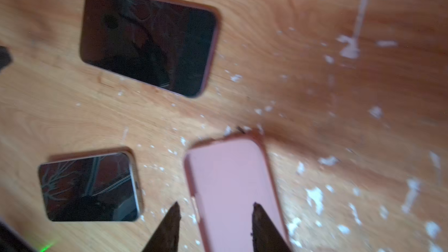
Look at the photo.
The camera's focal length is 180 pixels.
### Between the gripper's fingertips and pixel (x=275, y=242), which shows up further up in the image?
The gripper's fingertips.

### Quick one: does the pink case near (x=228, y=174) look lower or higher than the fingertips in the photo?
Higher.

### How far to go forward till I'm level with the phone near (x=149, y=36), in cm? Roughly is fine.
Approximately 12 centimetres.

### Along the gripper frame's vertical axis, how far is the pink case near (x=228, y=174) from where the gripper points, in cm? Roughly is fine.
Down: 3 centimetres.

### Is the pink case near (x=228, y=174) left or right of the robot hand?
Right.

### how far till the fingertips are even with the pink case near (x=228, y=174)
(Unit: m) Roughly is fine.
Approximately 0.06 metres.

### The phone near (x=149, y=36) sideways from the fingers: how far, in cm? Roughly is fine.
Left: 6 centimetres.

